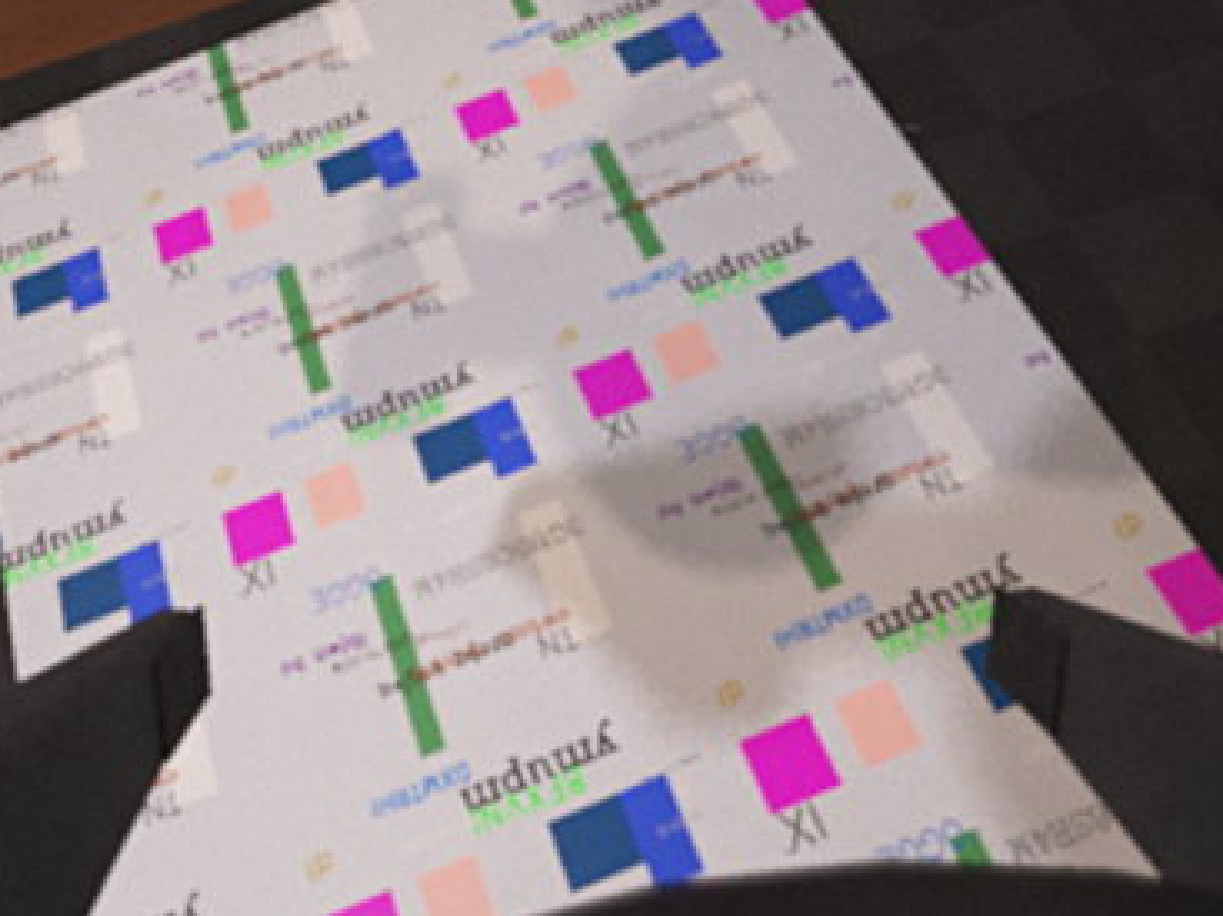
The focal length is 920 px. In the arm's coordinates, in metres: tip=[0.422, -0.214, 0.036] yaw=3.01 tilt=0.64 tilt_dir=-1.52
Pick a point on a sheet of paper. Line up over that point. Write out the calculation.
Sheet of paper: pixel (538, 458)
Spot straight below the gripper: (620, 684)
Offset right in the image: about -0.013 m
Offset up in the image: about 0.044 m
Image right, in the arm's axes = (cos(yaw), sin(yaw)) = (cos(3.01), sin(3.01)) = (-0.991, 0.131)
Image up, in the arm's axes = (-sin(yaw), cos(yaw)) = (-0.131, -0.991)
Move = offset right * image right + offset up * image up = -0.013 * (-0.991, 0.131) + 0.044 * (-0.131, -0.991) = (0.007, -0.045) m
New position = tip + move = (0.422, -0.214) + (0.007, -0.045) = (0.429, -0.259) m
Distance to move = sqrt(0.007^2 + (-0.045)^2) = 0.046 m
Lined up to begin with (within 0.02 m)? 0.046 >= 0.02, so no
